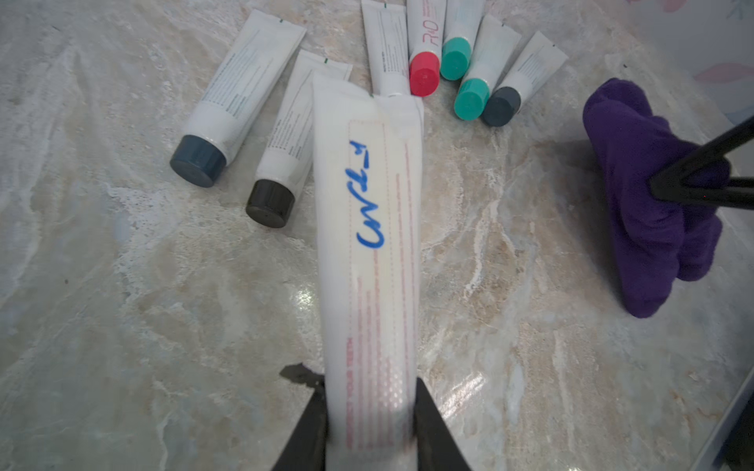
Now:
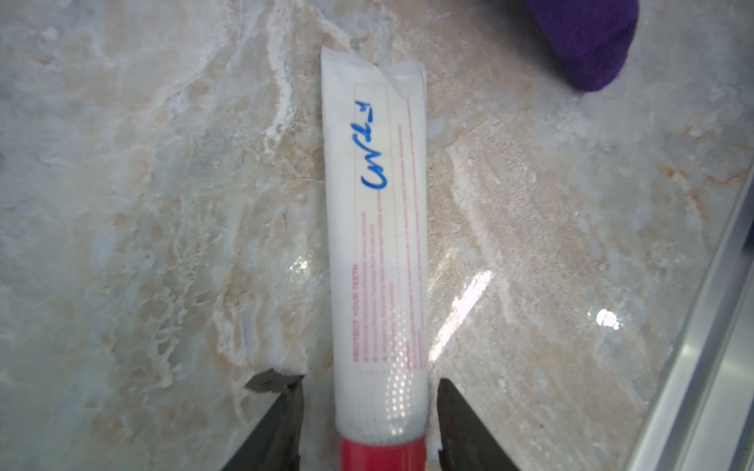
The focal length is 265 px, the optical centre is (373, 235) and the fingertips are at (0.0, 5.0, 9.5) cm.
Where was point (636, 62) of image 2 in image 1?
[665, 319]
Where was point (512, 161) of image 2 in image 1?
[587, 352]
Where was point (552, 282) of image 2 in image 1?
[597, 436]
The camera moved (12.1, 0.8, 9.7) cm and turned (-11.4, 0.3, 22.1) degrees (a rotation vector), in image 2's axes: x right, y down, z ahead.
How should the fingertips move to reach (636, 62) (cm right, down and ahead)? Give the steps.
In image 1: (665, 319)
Lens distortion: small, but non-square pixels can throw off triangulation
Depth by eye ~ 14.6 cm
Right of the camera ~ 14.6 cm
Down from the camera ~ -9.0 cm
From the fingertips = (right, down, depth) - fingertips = (14.6, -9.0, 14.6) - (0.0, 5.0, 9.5) = (14.6, -14.0, 5.1) cm
If I closed now, would that point be between the fingertips? no
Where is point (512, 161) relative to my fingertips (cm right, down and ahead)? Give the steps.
In image 1: (587, 352)
Lens distortion: small
With the camera's turn undone = (587, 352) rotated by (11.4, -0.3, -22.1) degrees = (595, 211)
Shift in x = 595 - 512 = 83 px
Pixels from centre = 595 - 373 = 222 px
Depth = (focal length * move right - pixels from centre * move ahead) / shift = (265 * 12.1 - 222 * 9.7) / 83 = (3206.5 - 2153.4) / 83 = 1053.1 / 83 = 12.7 cm
Right of the camera ~ 6.6 cm
Down from the camera ~ -3.4 cm
From the fingertips = (right, down, depth) - fingertips = (6.6, -3.4, 12.7) - (0.0, 5.0, 9.5) = (6.6, -8.4, 3.2) cm
If I closed now, would that point be between the fingertips? no
